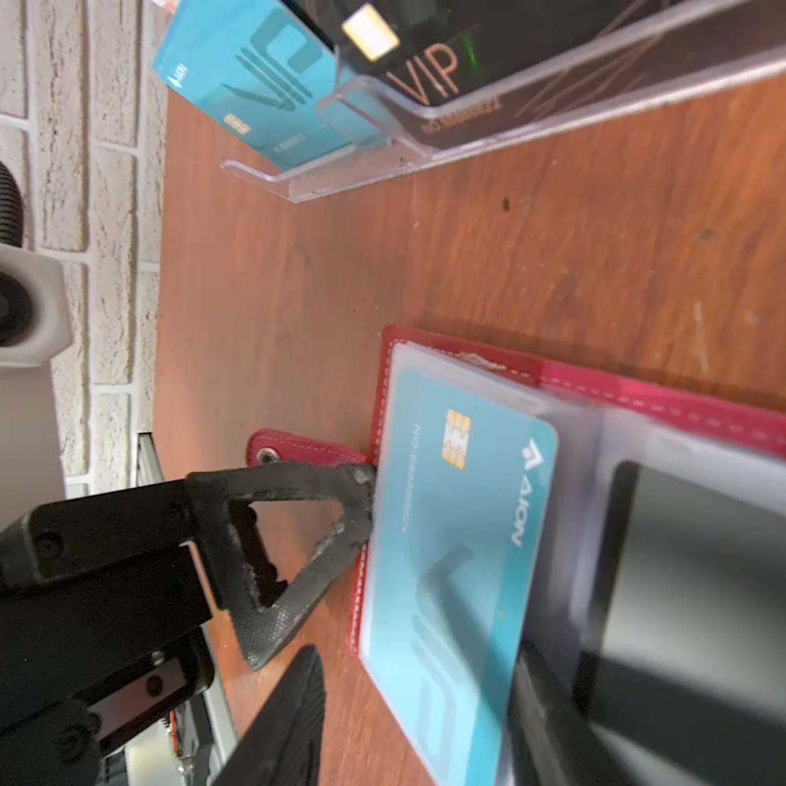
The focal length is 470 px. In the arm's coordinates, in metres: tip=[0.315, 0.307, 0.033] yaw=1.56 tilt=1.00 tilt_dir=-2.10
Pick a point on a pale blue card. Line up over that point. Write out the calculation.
Pale blue card: at (471, 456)
Going straight down, the gripper lands at: (460, 647)
Offset right in the image ≈ 0.003 m
Offset up in the image ≈ 0.040 m
Image right, in the arm's axes = (cos(yaw), sin(yaw)) = (cos(1.56), sin(1.56)) = (0.011, 1.000)
Image up, in the arm's axes = (-sin(yaw), cos(yaw)) = (-1.000, 0.011)
Move = offset right * image right + offset up * image up = 0.003 * (0.011, 1.000) + 0.040 * (-1.000, 0.011) = (-0.040, 0.003) m
Target = tip + move = (0.315, 0.307) + (-0.040, 0.003) = (0.275, 0.310) m
Distance to move = sqrt((-0.040)^2 + 0.003^2) = 0.040 m
Lined up to begin with (within 0.02 m)? 0.040 >= 0.02, so no
